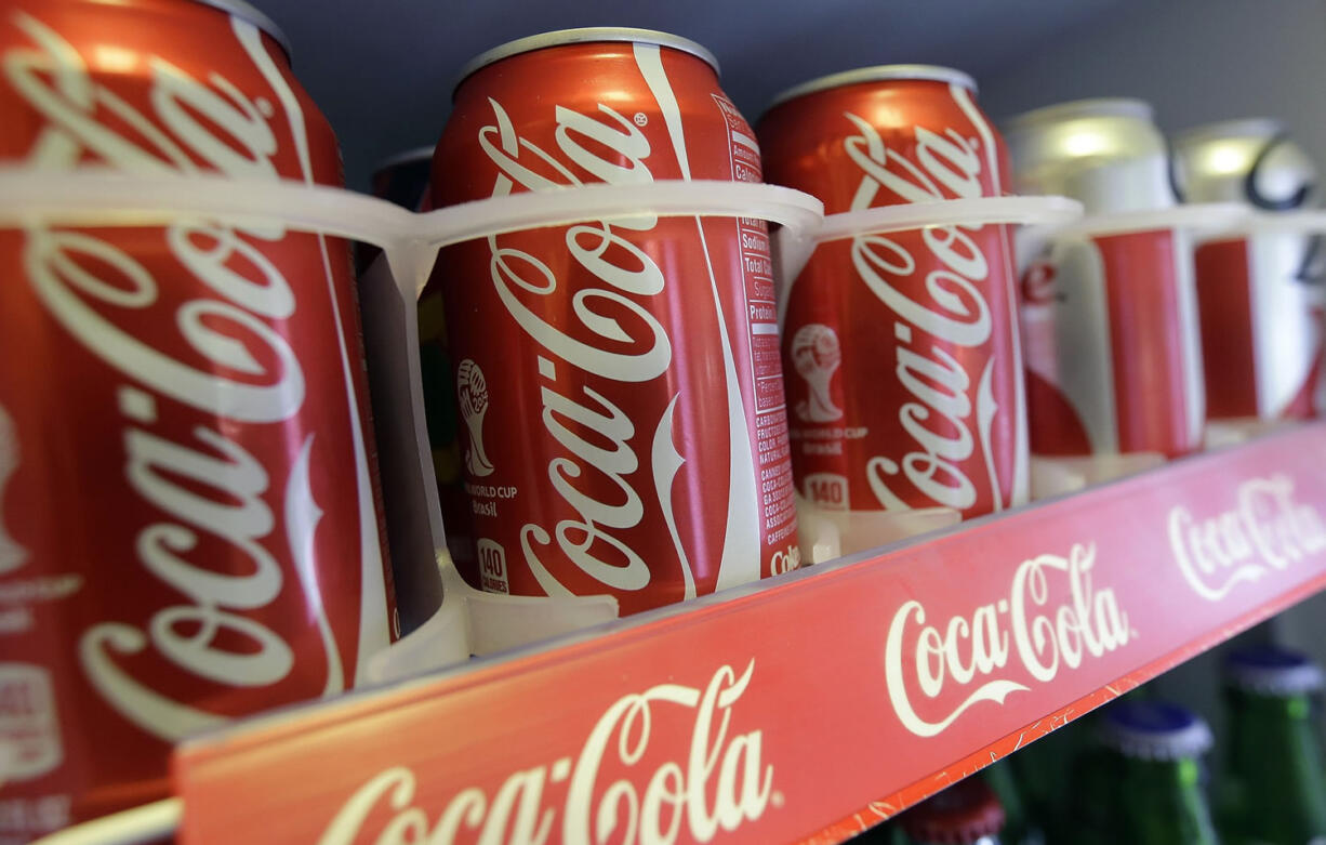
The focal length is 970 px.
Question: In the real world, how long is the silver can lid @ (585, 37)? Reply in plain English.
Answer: My estimate is 5.1 cm.

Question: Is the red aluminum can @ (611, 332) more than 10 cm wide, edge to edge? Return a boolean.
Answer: False

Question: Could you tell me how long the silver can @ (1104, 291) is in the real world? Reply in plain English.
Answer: around 10.7 cm

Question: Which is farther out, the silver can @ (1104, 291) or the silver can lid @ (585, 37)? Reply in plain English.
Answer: I think the silver can.

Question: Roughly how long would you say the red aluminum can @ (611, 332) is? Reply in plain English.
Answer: 11.2 cm.

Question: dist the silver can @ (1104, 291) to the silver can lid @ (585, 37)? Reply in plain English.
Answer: Close to 17.9 cm.

